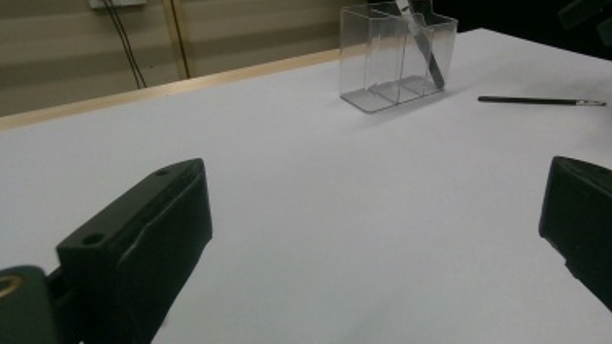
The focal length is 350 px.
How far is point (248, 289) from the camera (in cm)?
19.6
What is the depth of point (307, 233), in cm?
23.3
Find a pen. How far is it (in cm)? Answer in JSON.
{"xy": [506, 100], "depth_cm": 41.4}
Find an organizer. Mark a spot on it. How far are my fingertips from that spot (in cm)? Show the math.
Where the fingertips would meet: pixel (372, 168), depth ≈ 11.2 cm
Organizer: pixel (395, 46), depth ≈ 35.6 cm
Ahead = object depth − fingertip depth = 35.6 − 11.2 = 24.4 cm
Right of the fingertips ≈ 4.7 cm
Down from the fingertips ≈ -10.9 cm
Distance = √(ahead² + right² + down²) = √(24.4² + 4.7² + (-10.9)²) = 27.1 cm
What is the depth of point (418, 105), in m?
0.403
